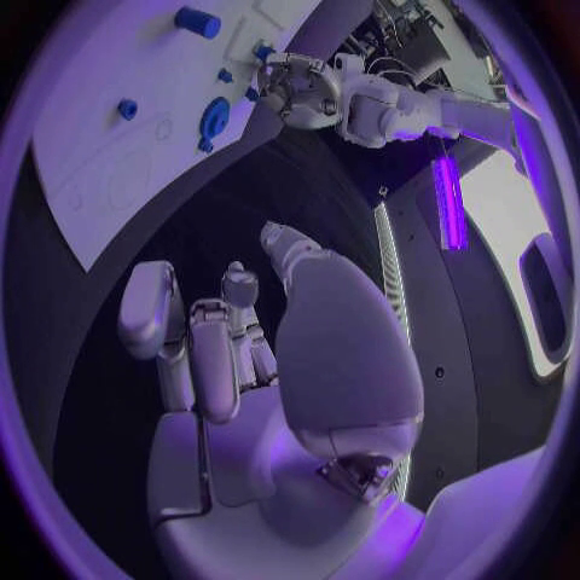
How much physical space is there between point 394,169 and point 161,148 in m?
3.272

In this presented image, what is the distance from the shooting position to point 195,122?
0.165m

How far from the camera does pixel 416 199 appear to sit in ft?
6.006

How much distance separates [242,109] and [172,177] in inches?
7.12

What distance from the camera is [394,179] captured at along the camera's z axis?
7.460ft

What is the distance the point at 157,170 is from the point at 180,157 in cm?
4.7

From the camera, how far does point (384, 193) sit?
8.183ft

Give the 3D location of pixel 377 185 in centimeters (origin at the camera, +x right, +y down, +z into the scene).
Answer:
(166.6, -150.6, 243.9)

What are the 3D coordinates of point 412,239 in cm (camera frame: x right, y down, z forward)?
(158.8, -49.8, 163.3)

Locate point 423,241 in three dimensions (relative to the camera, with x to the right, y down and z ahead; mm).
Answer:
(1634, -461, 1486)

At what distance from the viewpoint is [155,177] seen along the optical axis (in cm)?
16.2

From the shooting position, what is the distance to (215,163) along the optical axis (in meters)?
0.336

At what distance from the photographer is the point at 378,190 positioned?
8.157 ft

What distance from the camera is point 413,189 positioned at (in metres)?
1.964

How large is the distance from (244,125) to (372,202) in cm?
307.2

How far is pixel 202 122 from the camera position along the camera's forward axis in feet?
0.575
